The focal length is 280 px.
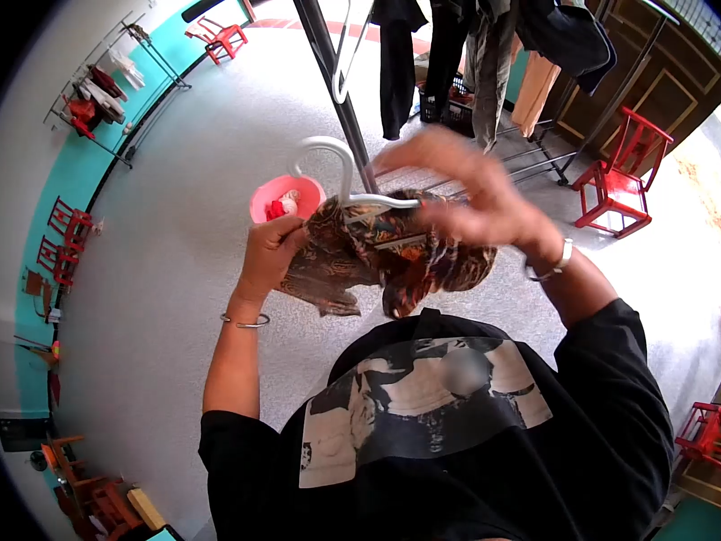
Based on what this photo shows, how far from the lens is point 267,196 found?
1.294 metres

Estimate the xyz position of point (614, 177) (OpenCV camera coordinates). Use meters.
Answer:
(1.335, -0.530, 0.942)

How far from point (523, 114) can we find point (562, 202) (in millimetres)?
840

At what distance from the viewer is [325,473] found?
0.610 feet

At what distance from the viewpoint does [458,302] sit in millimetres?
1350

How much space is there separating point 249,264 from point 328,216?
10.9 centimetres

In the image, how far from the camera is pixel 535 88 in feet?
2.128

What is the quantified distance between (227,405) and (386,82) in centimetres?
73.0

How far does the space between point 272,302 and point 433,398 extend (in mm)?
1449

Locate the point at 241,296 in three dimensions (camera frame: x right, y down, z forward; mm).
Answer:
(-146, 30, 315)

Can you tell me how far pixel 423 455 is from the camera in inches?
6.64

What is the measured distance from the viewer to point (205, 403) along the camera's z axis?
30.0 cm

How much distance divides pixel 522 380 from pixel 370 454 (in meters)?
0.142

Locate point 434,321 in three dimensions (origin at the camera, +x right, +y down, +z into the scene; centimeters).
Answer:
(10.4, 7.2, 37.9)

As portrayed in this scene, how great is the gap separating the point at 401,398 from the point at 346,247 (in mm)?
191

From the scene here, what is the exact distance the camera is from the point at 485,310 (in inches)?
52.01

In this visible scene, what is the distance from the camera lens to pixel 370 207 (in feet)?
1.045

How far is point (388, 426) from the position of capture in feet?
0.646
